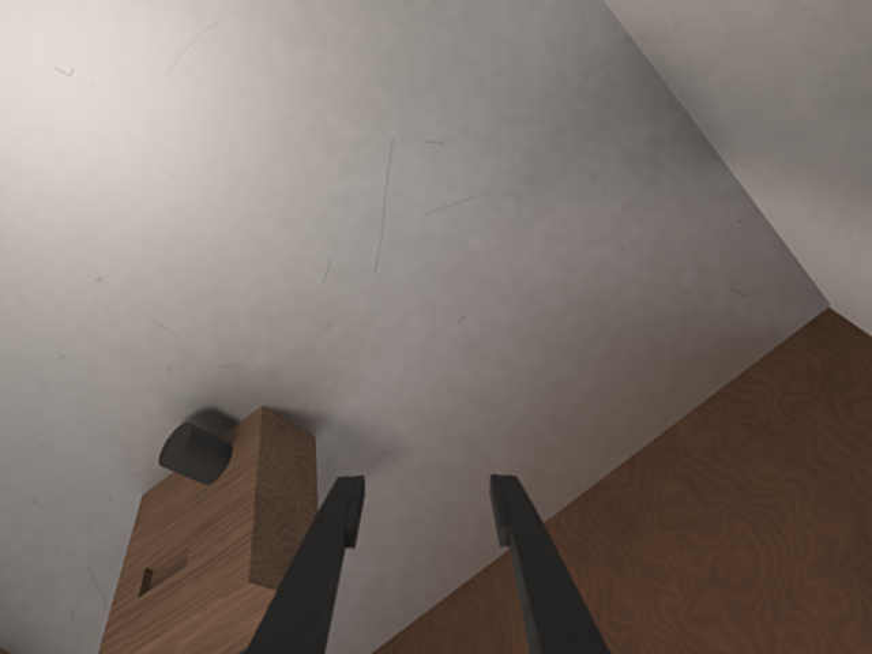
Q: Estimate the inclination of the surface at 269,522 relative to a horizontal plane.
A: 90°.
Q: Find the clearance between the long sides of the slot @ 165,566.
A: 1.6 centimeters.
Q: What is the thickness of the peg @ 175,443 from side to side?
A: 2.6 centimeters.
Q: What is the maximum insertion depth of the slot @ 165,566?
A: 0.5 centimeters.
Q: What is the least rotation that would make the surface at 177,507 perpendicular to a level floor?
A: 0°.
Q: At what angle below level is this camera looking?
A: 50°.
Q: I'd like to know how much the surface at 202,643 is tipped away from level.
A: 0°.
